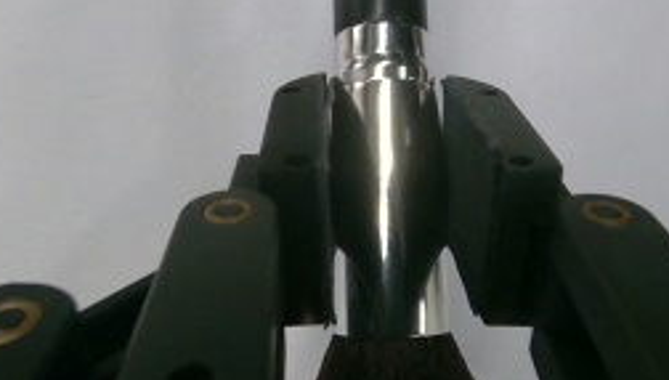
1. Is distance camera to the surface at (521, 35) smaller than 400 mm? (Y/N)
Y.
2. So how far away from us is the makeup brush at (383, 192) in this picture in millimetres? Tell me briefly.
Close to 94 mm.
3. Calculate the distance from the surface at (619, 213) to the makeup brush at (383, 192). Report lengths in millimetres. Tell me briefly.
35 mm or so.
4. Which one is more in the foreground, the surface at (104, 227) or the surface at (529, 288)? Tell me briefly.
The closer one is the surface at (529, 288).
